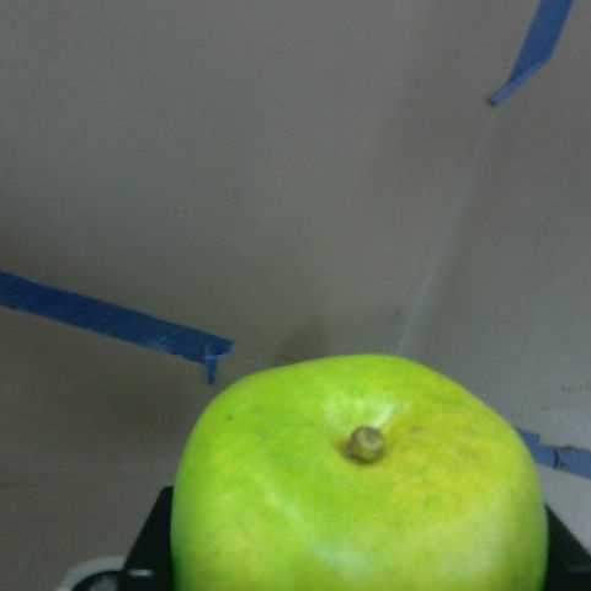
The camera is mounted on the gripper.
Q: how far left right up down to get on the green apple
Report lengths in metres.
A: Right by 0.002 metres, then up by 0.017 metres.
